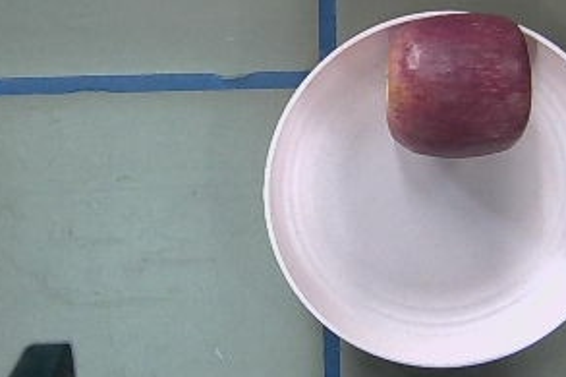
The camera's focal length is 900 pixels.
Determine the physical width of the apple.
Something like 0.069 m.
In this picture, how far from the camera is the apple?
The apple sits about 0.436 m away.
